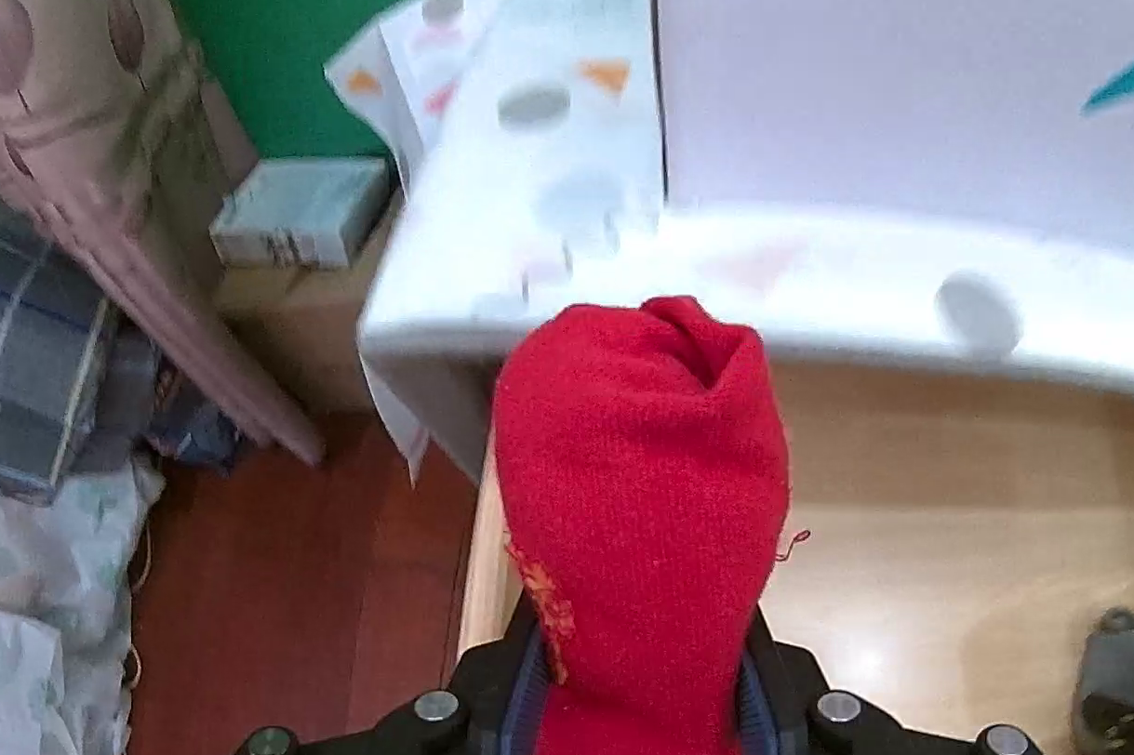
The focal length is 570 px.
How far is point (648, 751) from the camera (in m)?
0.10
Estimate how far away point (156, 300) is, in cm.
33.3
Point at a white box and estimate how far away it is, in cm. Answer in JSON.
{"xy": [300, 211], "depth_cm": 48.8}
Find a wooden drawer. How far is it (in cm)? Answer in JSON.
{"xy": [978, 517], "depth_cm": 27.3}
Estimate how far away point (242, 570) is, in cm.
62.2
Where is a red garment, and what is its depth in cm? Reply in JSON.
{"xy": [642, 458], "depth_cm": 8.3}
